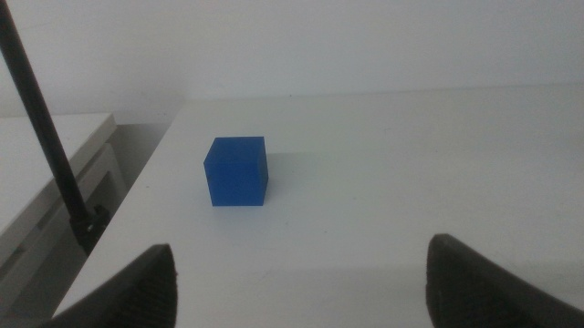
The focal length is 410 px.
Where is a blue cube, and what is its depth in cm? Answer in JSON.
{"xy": [235, 163], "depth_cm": 36.3}
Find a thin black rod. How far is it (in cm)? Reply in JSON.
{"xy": [11, 44], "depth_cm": 36.8}
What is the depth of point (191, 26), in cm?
58.5
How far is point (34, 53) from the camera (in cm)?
61.2
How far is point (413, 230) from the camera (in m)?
0.35
